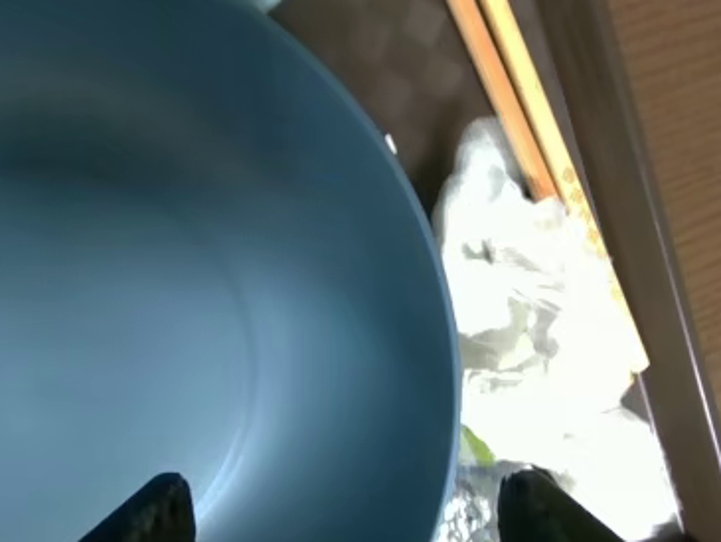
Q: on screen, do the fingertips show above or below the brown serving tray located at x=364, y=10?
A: The fingertips appear below the brown serving tray located at x=364, y=10 in the shot.
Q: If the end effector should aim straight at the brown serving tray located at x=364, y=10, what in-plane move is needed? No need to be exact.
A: You'd go 0 centimeters right and 6 centimeters up.
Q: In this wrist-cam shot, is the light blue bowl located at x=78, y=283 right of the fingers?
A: no
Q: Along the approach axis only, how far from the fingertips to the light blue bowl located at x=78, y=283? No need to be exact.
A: That'd be 8 centimeters.
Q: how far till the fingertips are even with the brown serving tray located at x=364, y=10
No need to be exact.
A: 14 centimeters along the approach axis.
